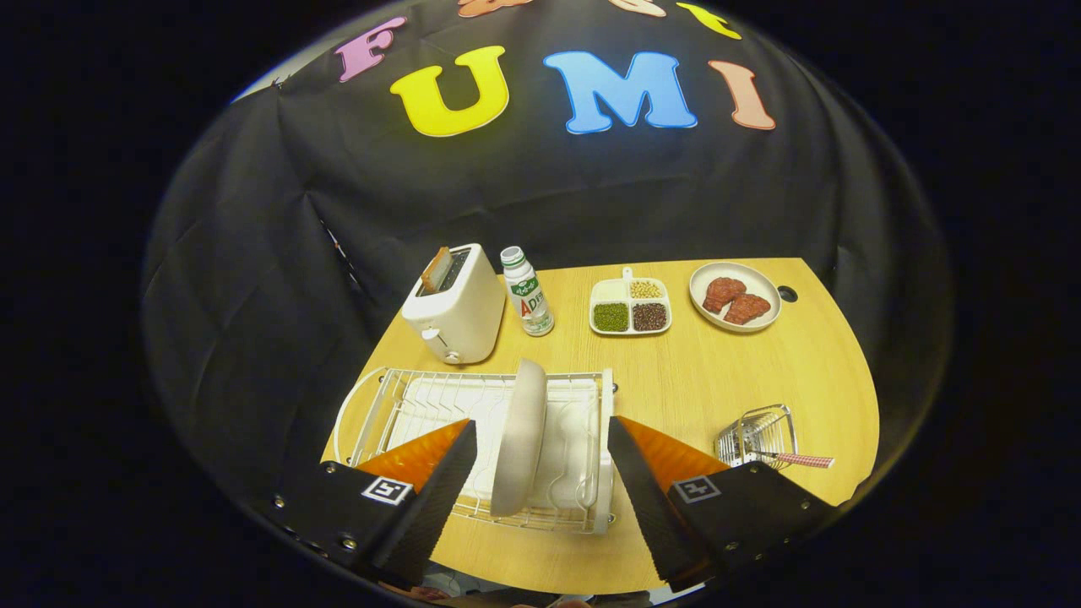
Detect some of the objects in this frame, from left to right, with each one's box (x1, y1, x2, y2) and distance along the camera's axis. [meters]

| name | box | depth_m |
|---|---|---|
| white dish rack | [347, 369, 615, 534] | 0.289 |
| white toaster | [401, 243, 507, 365] | 0.421 |
| bread slice | [421, 247, 453, 292] | 0.446 |
| white bottle | [500, 246, 554, 336] | 0.457 |
| white divided plate | [587, 267, 672, 335] | 0.563 |
| white divided plate | [689, 262, 781, 333] | 0.474 |
| fried chicken piece | [702, 277, 747, 314] | 0.488 |
| fried chicken piece | [724, 293, 771, 325] | 0.440 |

